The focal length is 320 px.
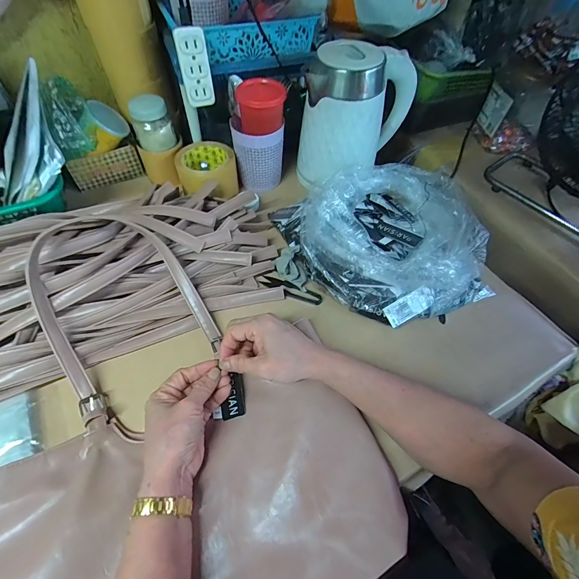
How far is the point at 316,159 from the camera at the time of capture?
0.577 metres

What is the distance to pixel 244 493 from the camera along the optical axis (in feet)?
1.100

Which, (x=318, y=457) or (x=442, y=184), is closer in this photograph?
(x=318, y=457)

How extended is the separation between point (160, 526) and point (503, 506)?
31.4 centimetres

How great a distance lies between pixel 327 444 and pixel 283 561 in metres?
0.110

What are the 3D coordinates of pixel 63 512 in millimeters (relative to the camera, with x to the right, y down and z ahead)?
(-217, 214, 311)

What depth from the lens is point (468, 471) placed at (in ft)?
1.074

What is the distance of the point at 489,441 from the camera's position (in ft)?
1.061

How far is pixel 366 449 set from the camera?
1.157ft

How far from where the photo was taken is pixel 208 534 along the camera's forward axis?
314 mm

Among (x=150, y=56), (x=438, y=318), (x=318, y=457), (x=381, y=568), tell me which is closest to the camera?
(x=381, y=568)

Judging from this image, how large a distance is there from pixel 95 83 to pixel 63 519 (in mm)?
697

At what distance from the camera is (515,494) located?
306 mm

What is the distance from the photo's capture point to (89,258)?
439 millimetres

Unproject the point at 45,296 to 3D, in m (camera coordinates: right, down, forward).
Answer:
(-0.301, 0.008, 0.400)

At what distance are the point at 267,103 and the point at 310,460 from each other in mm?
508

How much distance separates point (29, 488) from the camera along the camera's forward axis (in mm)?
317

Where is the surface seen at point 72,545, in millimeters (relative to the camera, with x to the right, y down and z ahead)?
(-199, 235, 297)

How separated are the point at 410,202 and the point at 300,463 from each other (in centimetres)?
42.5

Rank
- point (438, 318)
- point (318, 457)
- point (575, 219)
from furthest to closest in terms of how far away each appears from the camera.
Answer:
point (575, 219), point (438, 318), point (318, 457)

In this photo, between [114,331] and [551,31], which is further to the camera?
[551,31]

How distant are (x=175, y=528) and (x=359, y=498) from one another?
0.176m

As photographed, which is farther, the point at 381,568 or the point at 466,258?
the point at 466,258
